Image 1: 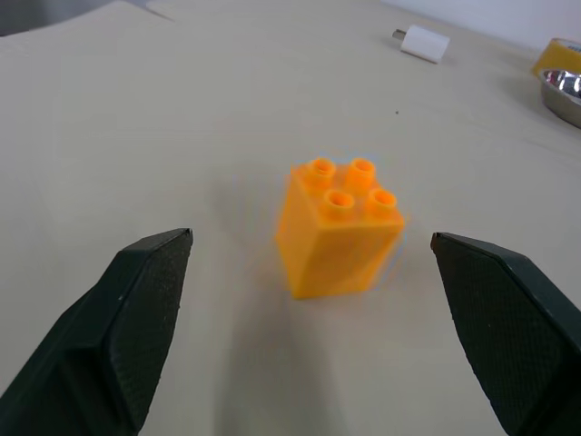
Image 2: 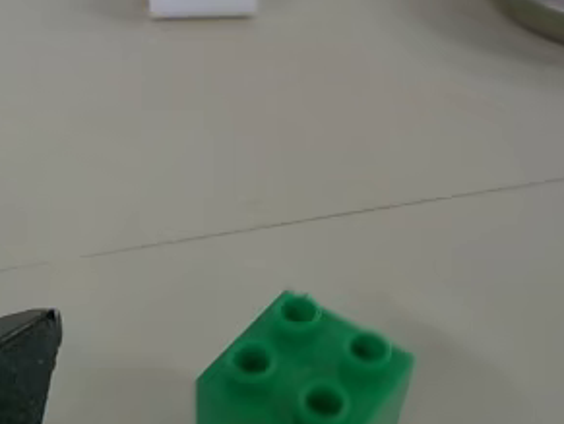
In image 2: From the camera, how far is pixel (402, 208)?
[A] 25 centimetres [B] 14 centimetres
A

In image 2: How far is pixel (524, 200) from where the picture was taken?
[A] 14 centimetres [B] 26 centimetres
B

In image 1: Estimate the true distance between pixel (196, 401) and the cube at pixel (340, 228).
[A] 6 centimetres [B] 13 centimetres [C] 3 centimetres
A

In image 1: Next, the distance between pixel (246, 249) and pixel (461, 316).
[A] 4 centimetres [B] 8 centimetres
B

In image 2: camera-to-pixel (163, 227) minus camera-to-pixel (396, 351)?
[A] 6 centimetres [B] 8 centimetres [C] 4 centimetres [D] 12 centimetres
B

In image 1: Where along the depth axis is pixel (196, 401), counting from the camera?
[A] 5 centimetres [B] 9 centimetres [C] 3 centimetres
B

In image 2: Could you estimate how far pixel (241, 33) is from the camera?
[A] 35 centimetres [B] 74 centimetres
A

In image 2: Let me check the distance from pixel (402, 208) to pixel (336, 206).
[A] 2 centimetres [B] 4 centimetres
A

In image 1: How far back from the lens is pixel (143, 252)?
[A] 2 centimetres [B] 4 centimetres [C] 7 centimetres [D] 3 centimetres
C

